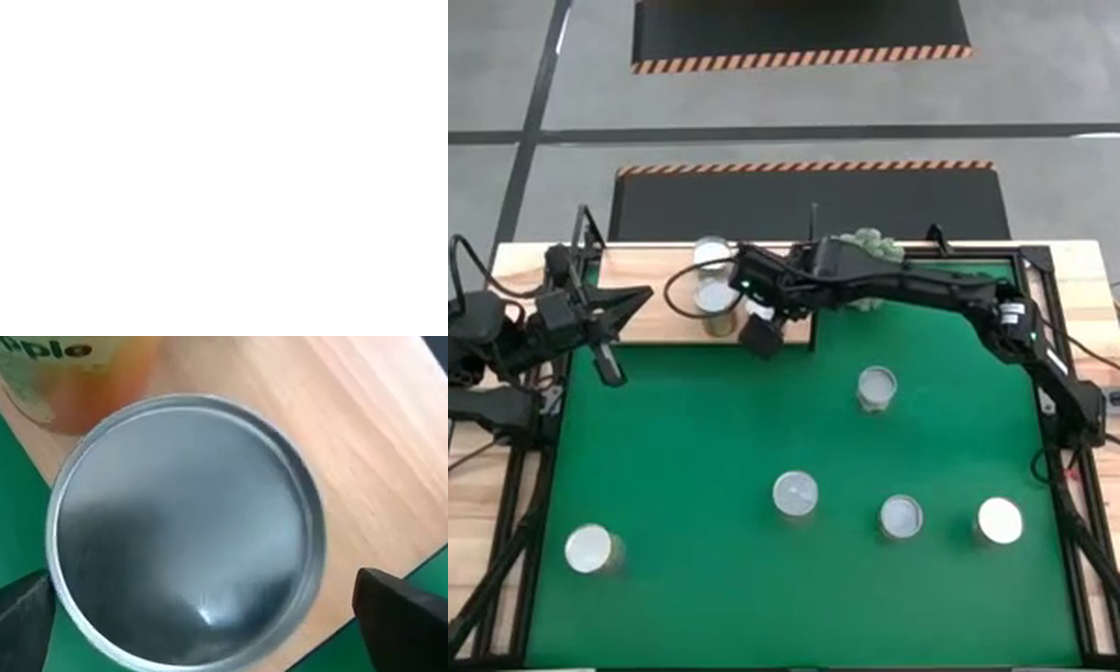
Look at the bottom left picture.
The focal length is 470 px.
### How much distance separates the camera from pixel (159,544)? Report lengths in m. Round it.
0.11 meters

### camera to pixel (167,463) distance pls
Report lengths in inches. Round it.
5 inches

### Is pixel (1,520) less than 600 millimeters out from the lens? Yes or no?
Yes

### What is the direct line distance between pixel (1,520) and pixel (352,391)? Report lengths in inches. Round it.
7 inches

